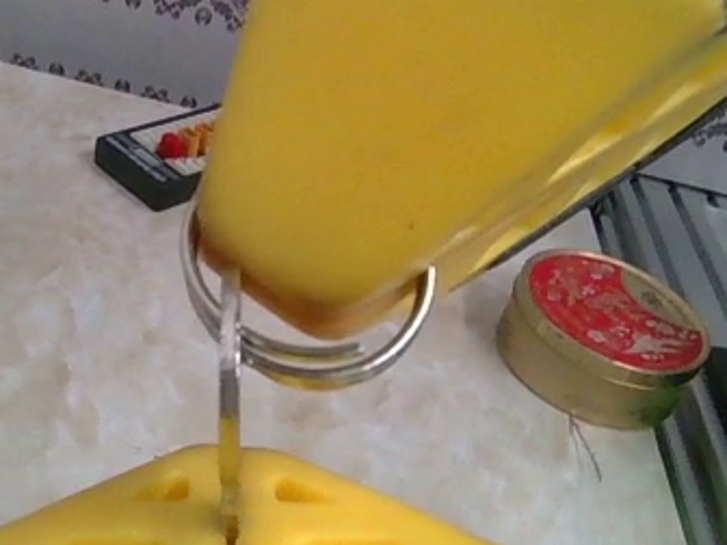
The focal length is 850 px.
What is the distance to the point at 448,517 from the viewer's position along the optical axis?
382 millimetres

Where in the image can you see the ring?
(310,349)

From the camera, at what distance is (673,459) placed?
1.490 ft

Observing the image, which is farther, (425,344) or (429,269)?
(425,344)

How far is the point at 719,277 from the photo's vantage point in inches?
23.74

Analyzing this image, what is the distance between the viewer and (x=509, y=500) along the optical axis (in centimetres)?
40.0

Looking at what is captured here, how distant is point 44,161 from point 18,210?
5.9 cm

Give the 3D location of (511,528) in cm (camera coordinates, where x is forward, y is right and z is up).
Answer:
(38.8, 6.1, -10.8)

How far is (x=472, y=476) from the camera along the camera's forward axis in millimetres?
404

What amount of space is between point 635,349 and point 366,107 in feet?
1.350

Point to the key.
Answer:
(230, 403)

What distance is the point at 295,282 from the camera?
2.78 inches

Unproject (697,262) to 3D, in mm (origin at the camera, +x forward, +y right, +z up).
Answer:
(615, 222, 9)

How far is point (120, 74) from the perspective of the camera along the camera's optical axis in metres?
0.685

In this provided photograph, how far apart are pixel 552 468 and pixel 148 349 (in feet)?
0.648

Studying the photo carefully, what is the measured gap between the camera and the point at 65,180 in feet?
1.656

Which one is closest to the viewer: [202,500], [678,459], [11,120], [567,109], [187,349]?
[567,109]

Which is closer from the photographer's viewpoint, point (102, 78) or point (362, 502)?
point (362, 502)

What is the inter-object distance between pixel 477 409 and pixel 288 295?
0.379m
